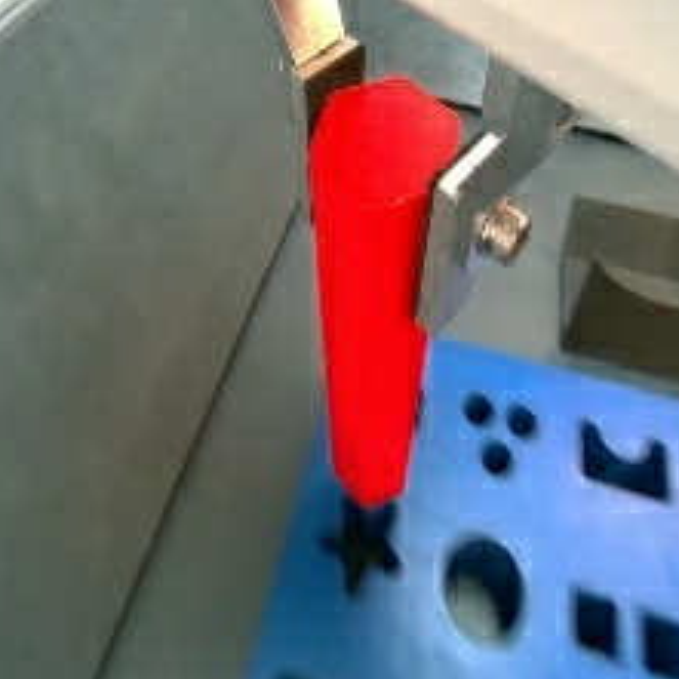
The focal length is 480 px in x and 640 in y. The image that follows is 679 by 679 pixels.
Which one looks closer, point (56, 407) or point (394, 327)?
point (394, 327)

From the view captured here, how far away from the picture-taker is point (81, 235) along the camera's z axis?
1.005 feet

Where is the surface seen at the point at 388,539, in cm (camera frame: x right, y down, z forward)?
(2.7, 8.1, 25.9)

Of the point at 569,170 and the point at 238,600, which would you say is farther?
the point at 569,170

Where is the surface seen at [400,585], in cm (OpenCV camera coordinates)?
(3.2, 9.6, 24.7)

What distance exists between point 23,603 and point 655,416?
36.7cm

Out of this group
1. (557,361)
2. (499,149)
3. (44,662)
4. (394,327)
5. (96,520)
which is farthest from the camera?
(557,361)

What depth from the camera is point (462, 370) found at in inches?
12.16

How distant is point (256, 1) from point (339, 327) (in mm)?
397

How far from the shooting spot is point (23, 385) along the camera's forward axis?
10.52 inches

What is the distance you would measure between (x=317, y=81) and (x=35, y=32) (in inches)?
10.75

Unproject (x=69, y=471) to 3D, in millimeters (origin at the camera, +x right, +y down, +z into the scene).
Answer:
(-156, 57, 278)

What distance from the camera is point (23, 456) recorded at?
0.261 m

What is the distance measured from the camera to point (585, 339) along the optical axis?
0.361 meters

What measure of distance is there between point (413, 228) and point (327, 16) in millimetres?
51

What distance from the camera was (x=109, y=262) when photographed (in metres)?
0.317

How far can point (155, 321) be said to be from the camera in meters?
0.335

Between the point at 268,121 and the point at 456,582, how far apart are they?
1.104 feet

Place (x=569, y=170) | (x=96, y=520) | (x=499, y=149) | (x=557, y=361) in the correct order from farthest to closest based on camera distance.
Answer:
1. (x=569, y=170)
2. (x=557, y=361)
3. (x=96, y=520)
4. (x=499, y=149)

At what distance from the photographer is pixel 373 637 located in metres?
0.236

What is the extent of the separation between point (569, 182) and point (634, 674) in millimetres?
354

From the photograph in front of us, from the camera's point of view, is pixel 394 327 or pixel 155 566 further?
pixel 155 566

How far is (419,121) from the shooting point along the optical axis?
0.422ft
